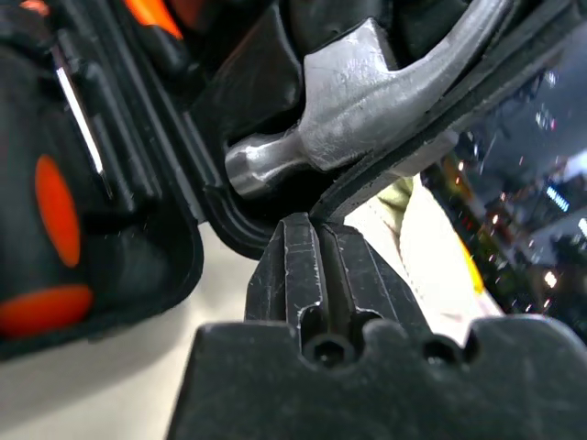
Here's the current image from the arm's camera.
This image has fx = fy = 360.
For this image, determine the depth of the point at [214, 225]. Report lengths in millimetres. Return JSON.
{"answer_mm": 150}
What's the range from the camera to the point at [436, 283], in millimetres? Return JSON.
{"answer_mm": 353}
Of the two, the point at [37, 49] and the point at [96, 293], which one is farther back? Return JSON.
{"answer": "point at [37, 49]"}
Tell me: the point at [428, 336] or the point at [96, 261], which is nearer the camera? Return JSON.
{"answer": "point at [428, 336]"}
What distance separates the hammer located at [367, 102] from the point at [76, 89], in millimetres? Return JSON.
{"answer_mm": 113}
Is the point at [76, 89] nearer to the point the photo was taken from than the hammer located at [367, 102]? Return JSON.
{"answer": false}
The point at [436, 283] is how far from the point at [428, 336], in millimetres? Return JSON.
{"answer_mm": 320}
